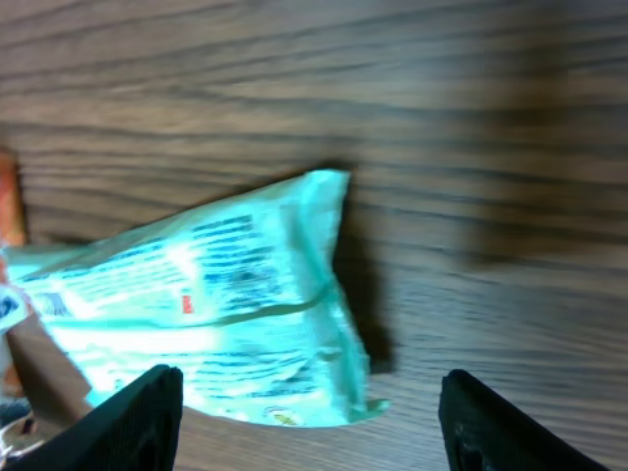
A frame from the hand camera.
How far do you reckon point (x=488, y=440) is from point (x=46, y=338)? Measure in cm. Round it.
Roughly 19 centimeters in a straight line.
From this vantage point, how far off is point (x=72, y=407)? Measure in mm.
210 millimeters, roughly.
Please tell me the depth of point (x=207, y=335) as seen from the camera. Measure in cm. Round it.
It's roughly 13 centimeters from the lens.
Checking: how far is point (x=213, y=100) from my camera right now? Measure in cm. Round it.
11 centimeters or so.
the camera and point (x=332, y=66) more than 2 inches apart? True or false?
True.
